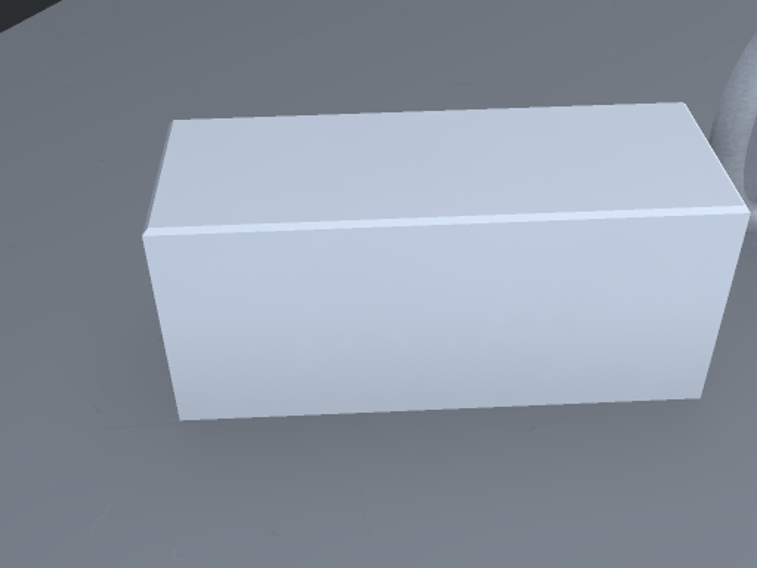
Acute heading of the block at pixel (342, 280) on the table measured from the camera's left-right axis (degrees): 3
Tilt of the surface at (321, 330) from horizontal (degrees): 90
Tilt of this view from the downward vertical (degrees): 51
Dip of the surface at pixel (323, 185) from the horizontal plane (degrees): 0
